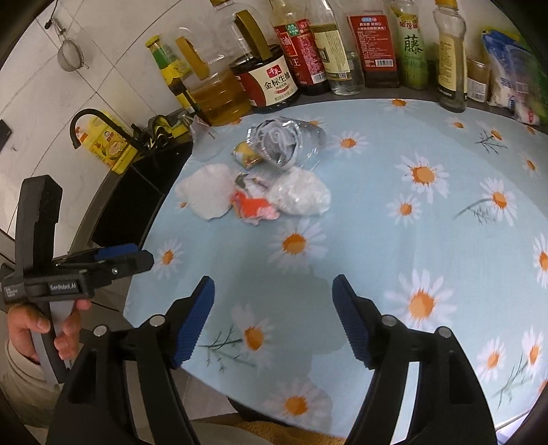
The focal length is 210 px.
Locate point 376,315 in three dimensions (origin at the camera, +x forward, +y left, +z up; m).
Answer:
(0.077, -0.045, -0.038)

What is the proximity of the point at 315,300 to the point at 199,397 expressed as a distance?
133.6 cm

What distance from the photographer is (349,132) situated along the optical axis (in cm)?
24.9

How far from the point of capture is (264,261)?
0.209 metres

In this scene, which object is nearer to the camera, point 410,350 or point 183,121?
point 410,350

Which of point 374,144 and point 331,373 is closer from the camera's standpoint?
point 331,373

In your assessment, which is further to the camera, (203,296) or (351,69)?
(351,69)

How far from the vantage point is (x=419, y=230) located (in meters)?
0.158

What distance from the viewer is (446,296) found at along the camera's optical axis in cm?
12.1

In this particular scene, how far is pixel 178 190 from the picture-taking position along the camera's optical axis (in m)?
0.265

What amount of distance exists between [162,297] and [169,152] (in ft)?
1.328

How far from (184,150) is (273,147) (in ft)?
1.222

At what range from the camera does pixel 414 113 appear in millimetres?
219

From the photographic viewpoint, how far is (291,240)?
0.683ft

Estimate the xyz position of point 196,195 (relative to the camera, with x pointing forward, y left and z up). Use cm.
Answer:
(24.2, 9.1, 3.8)

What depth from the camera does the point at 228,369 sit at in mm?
166

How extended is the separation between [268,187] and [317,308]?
0.416 feet

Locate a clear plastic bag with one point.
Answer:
(301, 195)
